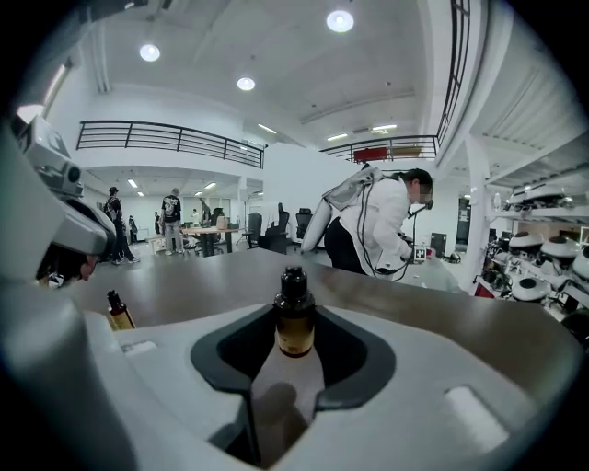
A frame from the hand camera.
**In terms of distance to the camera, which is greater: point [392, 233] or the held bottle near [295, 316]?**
point [392, 233]

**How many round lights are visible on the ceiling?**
There are three round lights visible on the ceiling.

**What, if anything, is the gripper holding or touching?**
The gripper is holding a small amber bottle with a black top between its dark jaws.

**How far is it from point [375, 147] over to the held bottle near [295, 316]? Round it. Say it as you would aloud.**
nineteen feet

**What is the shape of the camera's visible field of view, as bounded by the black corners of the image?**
The visible field of view is rounded, with dark, curved corners.

